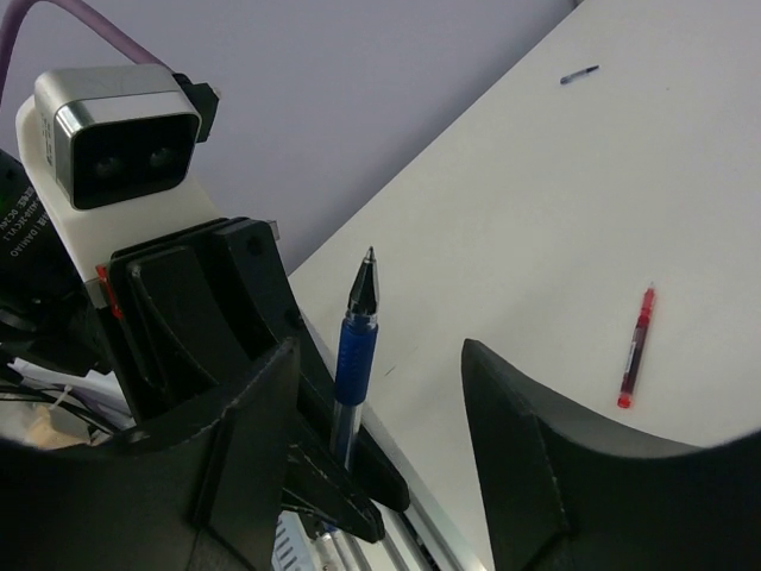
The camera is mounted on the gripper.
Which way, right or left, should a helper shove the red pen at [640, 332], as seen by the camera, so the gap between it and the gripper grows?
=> right
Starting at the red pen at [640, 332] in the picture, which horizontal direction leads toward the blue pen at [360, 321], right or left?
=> left
